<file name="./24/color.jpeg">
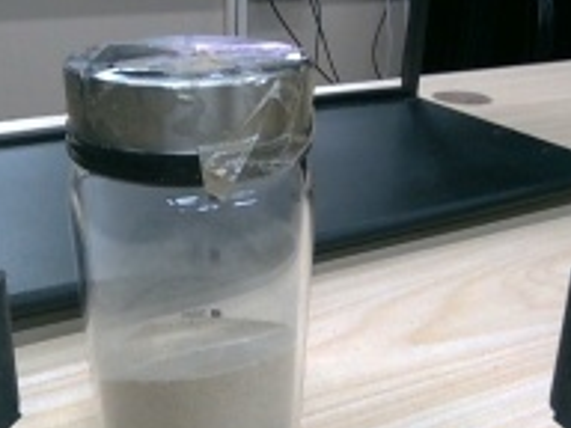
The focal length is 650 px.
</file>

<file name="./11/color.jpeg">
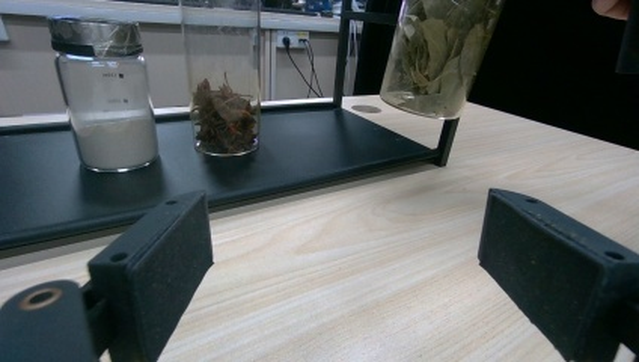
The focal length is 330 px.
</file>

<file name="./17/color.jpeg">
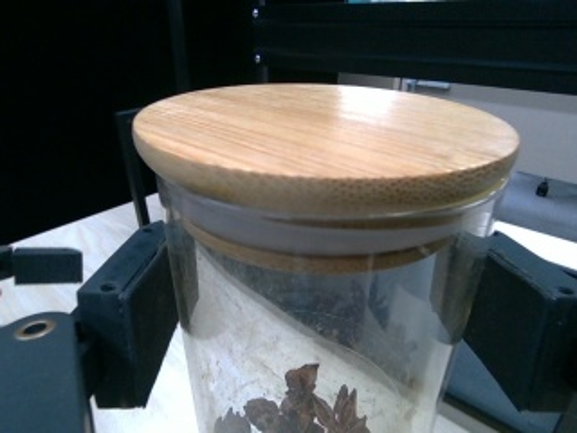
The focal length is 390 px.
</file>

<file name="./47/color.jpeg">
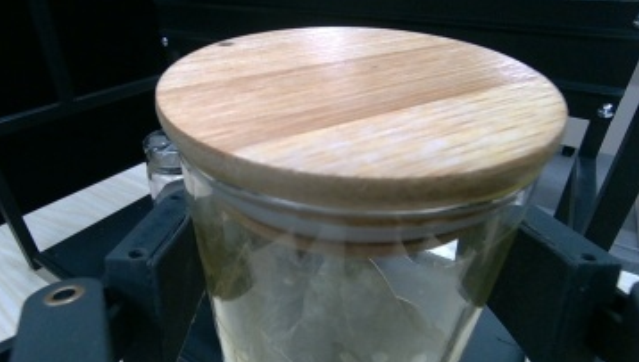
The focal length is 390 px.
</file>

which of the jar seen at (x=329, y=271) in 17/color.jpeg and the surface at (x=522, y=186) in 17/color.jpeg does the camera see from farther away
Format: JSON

{"value": "surface at (x=522, y=186) in 17/color.jpeg"}

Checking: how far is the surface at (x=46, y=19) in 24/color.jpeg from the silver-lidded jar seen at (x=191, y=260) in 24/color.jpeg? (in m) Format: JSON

{"value_m": 1.540}

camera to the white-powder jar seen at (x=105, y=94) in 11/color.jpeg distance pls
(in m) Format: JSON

{"value_m": 0.228}

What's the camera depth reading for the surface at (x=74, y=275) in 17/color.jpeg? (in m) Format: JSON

{"value_m": 0.256}

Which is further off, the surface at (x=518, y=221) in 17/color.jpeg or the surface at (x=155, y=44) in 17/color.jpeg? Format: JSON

{"value": "surface at (x=518, y=221) in 17/color.jpeg"}

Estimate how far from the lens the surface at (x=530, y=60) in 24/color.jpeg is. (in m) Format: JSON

{"value_m": 1.527}

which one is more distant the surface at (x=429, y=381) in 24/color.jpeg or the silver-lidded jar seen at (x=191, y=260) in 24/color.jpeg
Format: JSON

{"value": "surface at (x=429, y=381) in 24/color.jpeg"}

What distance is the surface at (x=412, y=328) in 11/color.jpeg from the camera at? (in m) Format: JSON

{"value_m": 0.159}

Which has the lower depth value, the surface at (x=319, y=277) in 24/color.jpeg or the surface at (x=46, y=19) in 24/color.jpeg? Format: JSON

{"value": "surface at (x=319, y=277) in 24/color.jpeg"}

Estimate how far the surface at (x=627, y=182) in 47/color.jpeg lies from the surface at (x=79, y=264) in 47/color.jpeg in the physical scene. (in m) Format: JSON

{"value_m": 0.384}

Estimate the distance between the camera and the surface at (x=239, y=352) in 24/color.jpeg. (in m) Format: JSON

{"value_m": 0.144}

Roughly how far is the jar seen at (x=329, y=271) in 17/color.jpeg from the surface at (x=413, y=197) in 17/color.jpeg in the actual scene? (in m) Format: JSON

{"value_m": 0.014}

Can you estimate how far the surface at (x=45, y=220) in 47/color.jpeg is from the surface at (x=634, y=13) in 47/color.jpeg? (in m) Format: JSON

{"value_m": 0.517}

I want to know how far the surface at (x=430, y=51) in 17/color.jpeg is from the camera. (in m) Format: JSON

{"value_m": 0.357}

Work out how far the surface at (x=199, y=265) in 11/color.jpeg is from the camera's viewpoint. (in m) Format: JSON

{"value_m": 0.093}

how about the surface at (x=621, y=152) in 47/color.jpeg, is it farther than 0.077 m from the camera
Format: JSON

{"value": true}

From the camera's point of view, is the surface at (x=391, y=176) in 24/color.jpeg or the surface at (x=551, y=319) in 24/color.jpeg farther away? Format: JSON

{"value": "surface at (x=391, y=176) in 24/color.jpeg"}

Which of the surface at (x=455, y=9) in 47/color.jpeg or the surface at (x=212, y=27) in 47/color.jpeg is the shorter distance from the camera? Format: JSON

{"value": "surface at (x=455, y=9) in 47/color.jpeg"}

